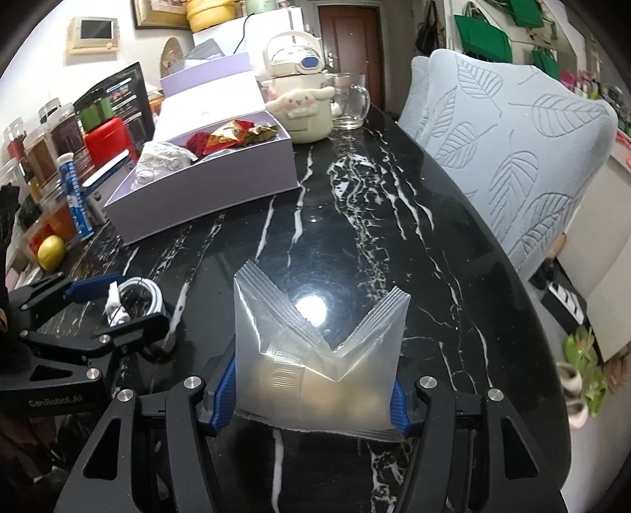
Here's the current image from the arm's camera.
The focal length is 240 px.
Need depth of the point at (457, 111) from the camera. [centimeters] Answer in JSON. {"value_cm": 33.2}
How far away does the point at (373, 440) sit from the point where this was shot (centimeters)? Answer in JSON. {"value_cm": 9.4}
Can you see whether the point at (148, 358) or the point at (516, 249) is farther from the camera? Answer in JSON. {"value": "point at (516, 249)"}
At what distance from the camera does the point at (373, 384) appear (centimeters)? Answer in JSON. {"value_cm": 7.7}
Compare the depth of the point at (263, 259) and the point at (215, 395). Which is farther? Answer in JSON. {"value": "point at (263, 259)"}
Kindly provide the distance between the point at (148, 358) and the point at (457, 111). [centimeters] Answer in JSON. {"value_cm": 57.8}
